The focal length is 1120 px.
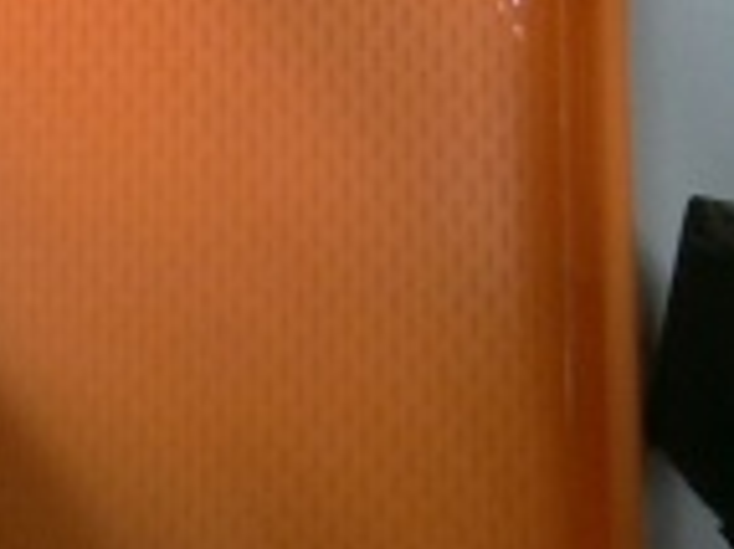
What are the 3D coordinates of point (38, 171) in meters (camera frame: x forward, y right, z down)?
(0.085, -0.026, -0.008)

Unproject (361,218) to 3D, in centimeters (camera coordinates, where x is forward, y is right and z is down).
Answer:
(9.0, -0.1, -0.5)

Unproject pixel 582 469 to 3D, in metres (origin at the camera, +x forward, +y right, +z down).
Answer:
(0.093, 0.015, 0.015)

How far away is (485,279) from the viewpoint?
0.092m

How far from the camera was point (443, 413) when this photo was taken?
0.300ft

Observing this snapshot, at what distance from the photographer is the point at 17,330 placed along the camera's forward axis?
8.5 centimetres

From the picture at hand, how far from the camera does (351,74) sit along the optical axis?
0.296 ft

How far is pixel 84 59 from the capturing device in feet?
0.282

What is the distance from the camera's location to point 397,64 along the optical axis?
9.1 cm

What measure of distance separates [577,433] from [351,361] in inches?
0.70

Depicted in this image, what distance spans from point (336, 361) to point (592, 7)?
3.4 cm

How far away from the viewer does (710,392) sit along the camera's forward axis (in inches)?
3.51

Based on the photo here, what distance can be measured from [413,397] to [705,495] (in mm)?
22

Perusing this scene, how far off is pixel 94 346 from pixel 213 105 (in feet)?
0.070

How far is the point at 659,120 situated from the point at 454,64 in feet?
0.081

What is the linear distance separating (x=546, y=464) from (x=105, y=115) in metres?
0.043

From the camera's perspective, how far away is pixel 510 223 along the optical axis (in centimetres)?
9.3

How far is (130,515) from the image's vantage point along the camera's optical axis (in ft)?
0.284
